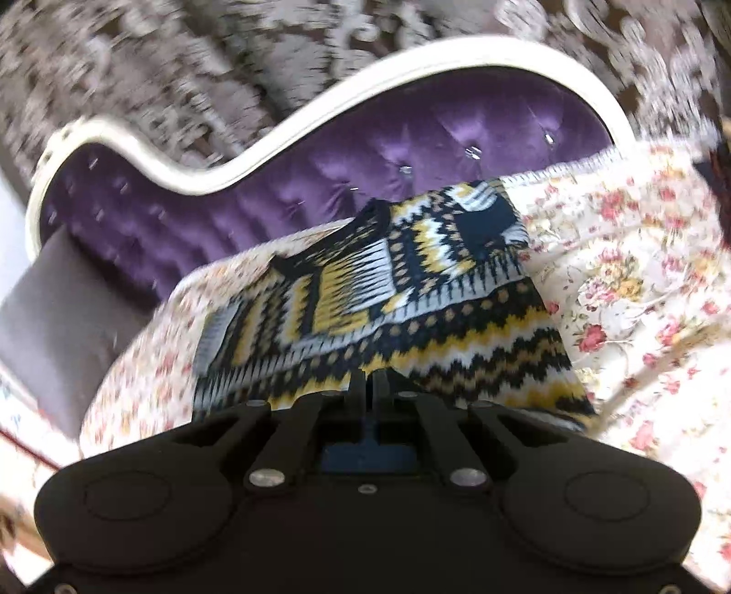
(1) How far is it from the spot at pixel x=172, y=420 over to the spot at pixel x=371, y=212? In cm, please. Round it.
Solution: 38 cm
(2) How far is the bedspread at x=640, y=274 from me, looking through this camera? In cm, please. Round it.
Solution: 21 cm
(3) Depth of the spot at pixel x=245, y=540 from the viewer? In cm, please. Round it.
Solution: 4 cm
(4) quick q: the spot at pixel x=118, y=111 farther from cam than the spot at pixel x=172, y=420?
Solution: yes
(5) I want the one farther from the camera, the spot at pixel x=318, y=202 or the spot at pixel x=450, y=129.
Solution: the spot at pixel x=318, y=202
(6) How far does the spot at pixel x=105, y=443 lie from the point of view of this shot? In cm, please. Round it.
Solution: 41 cm
